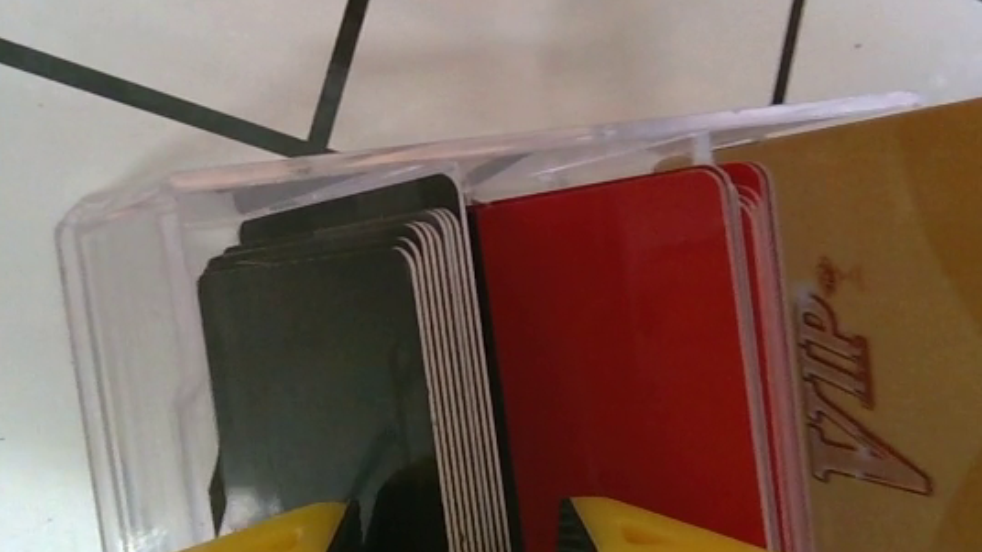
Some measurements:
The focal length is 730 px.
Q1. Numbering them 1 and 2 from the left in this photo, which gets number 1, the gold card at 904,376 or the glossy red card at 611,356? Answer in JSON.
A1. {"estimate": "the glossy red card"}

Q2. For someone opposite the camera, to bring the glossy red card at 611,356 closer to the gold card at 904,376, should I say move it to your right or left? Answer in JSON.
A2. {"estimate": "left"}

